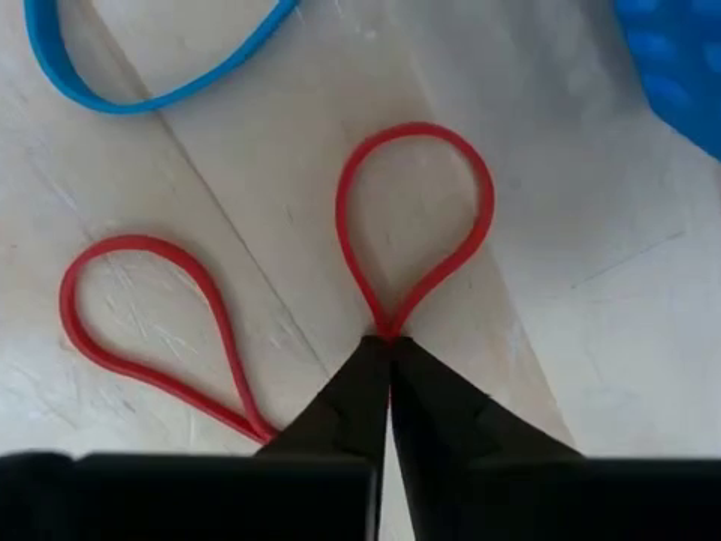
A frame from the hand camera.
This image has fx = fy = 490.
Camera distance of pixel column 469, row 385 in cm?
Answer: roughly 8.0 cm
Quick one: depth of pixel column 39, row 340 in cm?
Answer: roughly 9.2 cm
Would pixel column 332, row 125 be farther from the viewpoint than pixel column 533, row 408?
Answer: nope
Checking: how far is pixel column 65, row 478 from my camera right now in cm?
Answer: roughly 3.4 cm
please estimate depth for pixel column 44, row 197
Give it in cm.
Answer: roughly 8.1 cm
